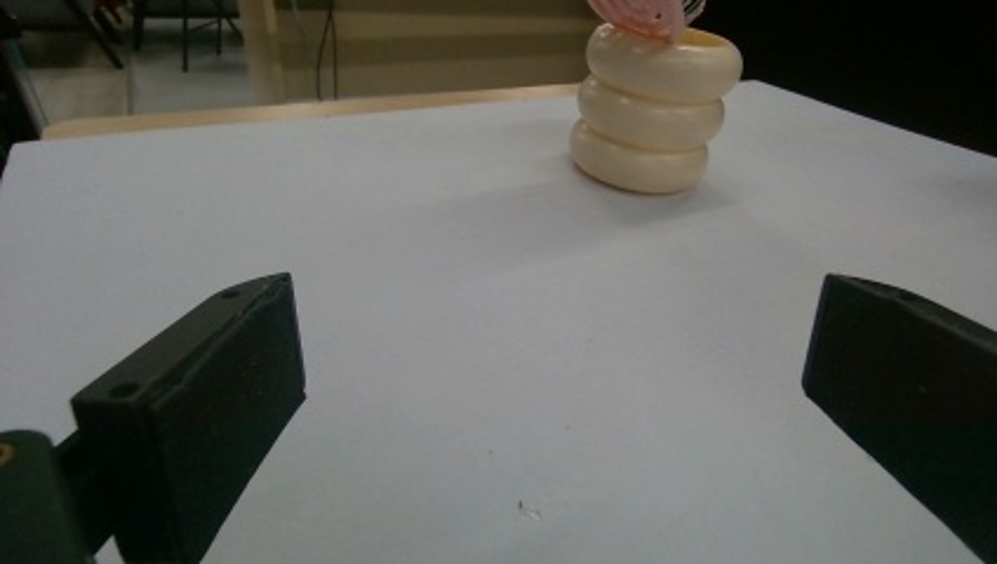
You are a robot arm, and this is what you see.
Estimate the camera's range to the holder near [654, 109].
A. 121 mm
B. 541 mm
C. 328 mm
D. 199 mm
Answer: C
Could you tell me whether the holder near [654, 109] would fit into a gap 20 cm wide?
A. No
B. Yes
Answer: B
